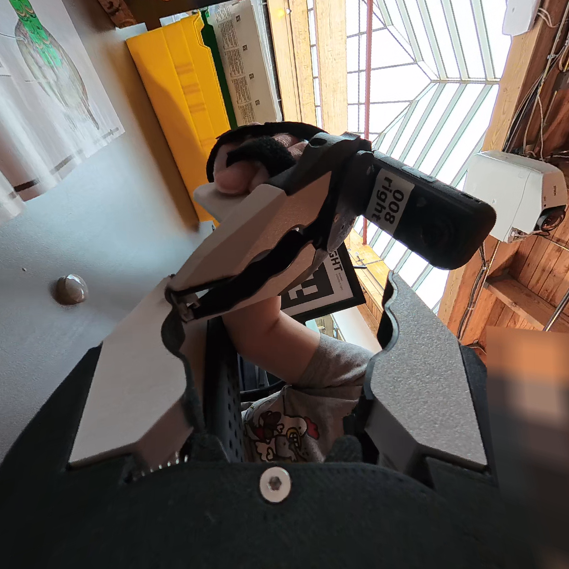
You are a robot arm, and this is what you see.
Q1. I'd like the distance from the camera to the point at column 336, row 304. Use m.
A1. 0.702 m or so.

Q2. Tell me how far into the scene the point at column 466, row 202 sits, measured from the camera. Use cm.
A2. I'd say 16.0 cm.

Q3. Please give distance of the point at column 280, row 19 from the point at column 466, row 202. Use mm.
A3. Straight line: 6677 mm.

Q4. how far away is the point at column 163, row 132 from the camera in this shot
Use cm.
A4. It's 43.9 cm away.

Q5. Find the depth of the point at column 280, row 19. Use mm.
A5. It's 5004 mm away.

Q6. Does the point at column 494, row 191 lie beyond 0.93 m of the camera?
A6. Yes

